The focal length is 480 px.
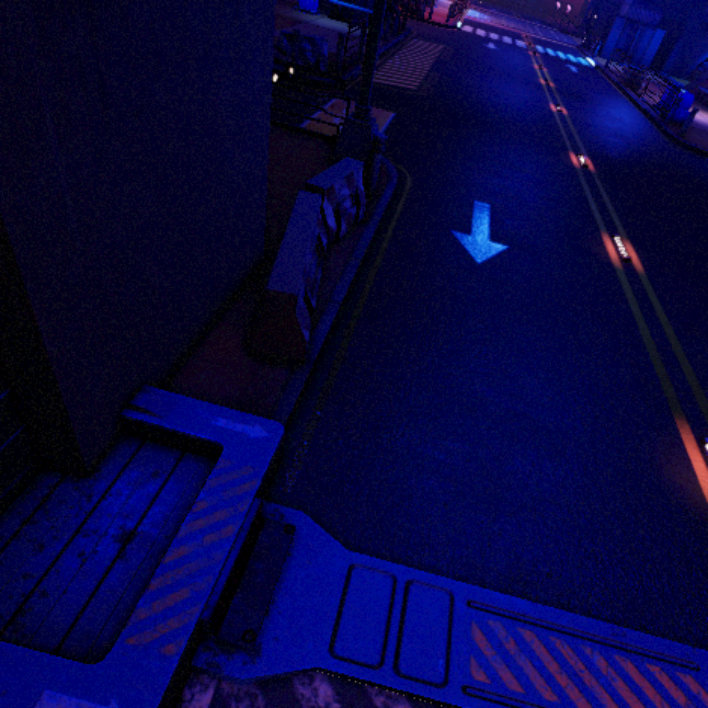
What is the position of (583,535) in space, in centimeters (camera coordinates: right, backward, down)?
(220, -440, 174)

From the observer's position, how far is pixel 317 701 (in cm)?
306

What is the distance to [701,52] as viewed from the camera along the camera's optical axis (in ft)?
128

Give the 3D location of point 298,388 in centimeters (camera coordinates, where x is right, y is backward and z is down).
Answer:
(-57, -502, 38)

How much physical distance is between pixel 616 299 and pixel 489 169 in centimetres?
576

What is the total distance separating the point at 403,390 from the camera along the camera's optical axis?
5.56 meters

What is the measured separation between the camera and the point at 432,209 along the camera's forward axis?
9.87 meters

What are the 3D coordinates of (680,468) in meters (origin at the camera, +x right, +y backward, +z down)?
(3.79, -5.32, 1.34)

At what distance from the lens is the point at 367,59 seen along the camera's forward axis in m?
9.39

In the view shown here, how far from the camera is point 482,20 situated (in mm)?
46502

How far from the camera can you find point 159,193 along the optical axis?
12.7ft

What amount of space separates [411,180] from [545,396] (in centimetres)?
668

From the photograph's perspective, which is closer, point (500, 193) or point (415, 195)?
point (415, 195)

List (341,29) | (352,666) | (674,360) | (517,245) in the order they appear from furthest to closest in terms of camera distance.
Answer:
(341,29) → (517,245) → (674,360) → (352,666)

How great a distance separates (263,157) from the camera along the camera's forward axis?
19.2ft

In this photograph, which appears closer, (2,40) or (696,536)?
(2,40)

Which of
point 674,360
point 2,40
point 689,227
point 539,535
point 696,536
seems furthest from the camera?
point 689,227

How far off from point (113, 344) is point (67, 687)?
2.22m

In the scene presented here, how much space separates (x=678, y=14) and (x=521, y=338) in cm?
4793

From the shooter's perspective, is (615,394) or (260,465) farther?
(615,394)

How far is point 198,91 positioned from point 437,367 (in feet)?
12.2

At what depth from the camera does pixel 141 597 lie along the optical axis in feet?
9.85

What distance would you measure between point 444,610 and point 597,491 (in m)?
2.32
